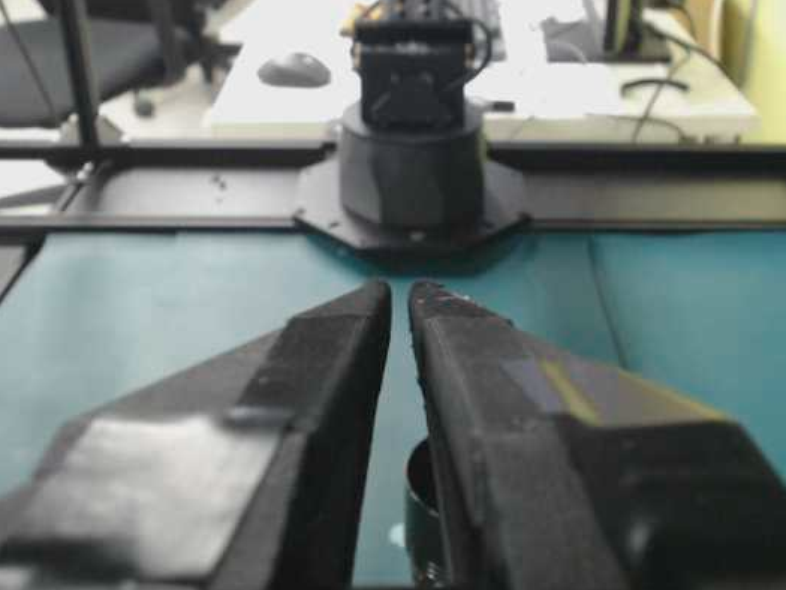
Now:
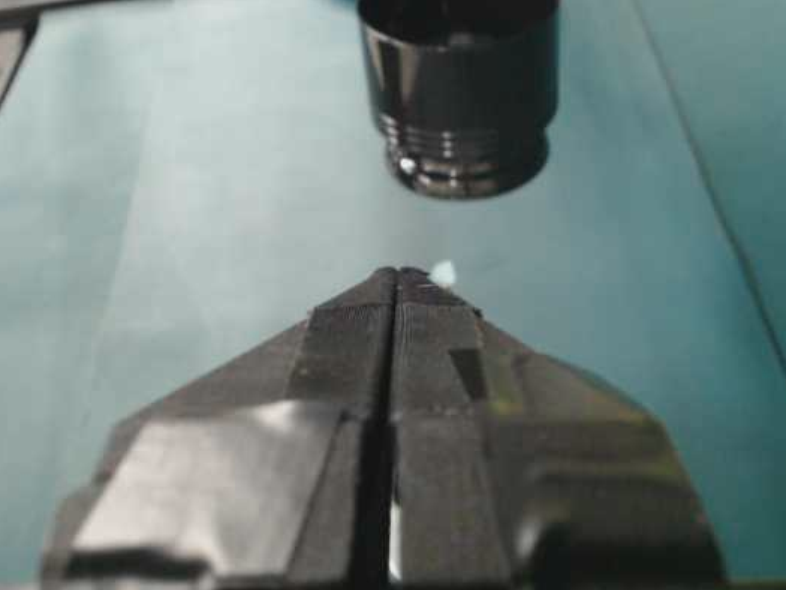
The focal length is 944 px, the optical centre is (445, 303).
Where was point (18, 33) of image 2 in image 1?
[21, 249]
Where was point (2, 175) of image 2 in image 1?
out of view
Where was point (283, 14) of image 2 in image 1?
[277, 266]
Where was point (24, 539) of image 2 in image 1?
out of view
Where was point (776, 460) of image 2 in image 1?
out of view
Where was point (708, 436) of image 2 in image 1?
out of view
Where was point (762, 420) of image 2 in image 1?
out of view
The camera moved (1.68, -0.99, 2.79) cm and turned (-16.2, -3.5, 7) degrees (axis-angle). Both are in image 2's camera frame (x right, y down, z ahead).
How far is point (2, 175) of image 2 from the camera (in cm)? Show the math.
In image 1: out of view, so can't triangulate
Depth ≈ 60.6 cm
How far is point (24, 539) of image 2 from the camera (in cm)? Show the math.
In image 1: out of view, so can't triangulate
Depth ≈ 41.1 cm
